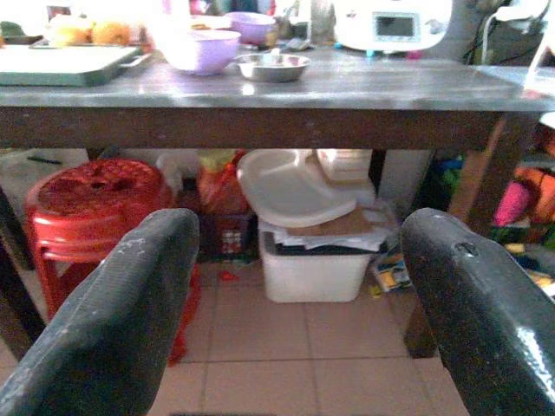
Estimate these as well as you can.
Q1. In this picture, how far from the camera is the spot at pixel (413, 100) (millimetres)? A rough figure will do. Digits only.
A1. 514

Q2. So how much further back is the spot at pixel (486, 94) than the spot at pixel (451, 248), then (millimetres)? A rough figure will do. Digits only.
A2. 485

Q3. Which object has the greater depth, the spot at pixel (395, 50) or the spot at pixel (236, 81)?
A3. spot at pixel (395, 50)

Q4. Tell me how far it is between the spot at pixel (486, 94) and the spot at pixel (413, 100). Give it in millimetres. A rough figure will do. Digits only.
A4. 145

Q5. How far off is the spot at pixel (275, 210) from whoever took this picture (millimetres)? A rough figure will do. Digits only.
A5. 994

